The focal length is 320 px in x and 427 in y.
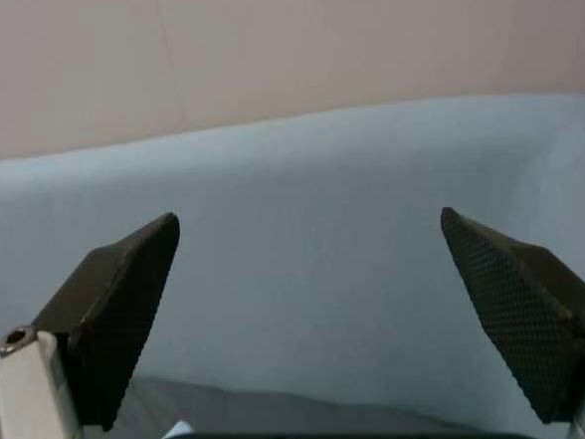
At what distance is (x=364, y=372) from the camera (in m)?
0.56

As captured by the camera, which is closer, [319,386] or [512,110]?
[512,110]

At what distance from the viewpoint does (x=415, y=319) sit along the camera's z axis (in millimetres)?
497

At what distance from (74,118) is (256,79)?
17.92 inches

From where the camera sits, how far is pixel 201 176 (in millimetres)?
543

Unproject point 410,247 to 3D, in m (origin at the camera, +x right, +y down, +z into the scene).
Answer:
(0.169, 0.030, 0.466)

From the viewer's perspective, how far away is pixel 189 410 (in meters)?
0.62

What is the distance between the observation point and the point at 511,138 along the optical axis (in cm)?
40.1

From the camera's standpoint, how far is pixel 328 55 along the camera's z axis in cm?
53.6

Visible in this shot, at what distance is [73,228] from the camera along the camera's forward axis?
0.66m

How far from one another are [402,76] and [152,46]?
18.16 inches

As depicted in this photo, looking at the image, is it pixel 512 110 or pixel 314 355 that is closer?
pixel 512 110

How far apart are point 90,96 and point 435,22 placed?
68.5 centimetres

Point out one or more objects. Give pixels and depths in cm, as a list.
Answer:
- backrest [305,243]: 51.4 cm

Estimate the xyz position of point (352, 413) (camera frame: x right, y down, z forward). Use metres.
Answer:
(0.106, 0.256, 0.565)

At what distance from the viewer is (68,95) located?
0.70m

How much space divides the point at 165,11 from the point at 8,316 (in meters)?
0.77
